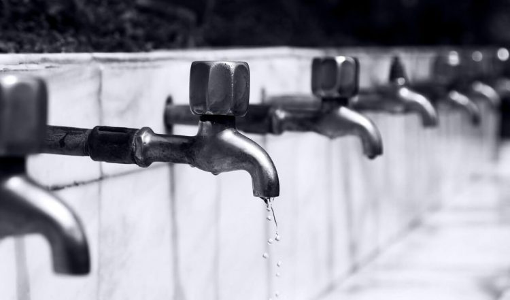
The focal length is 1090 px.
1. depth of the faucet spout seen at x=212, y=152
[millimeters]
761 millimeters
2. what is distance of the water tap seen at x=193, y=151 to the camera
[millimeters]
768 millimeters
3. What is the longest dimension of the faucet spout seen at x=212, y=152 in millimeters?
100 millimeters
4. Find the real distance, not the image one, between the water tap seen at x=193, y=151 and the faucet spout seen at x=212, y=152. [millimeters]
15 millimeters
